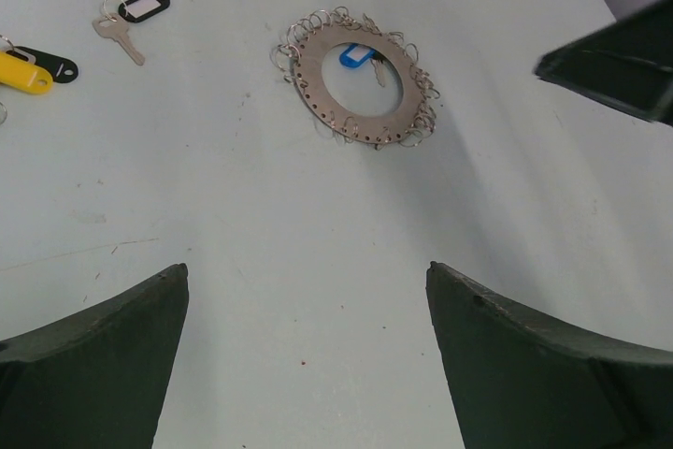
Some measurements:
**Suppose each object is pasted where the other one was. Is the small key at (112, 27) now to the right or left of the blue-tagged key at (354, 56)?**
right

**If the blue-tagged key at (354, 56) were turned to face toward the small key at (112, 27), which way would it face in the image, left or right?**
left

